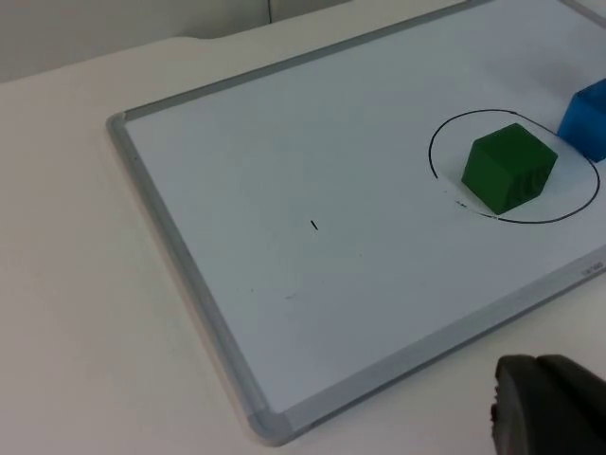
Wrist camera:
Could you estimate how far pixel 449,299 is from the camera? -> 45.4 centimetres
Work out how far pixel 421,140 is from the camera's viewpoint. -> 57.5 centimetres
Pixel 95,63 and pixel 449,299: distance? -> 49.9 centimetres
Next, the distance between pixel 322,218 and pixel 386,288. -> 9.2 centimetres
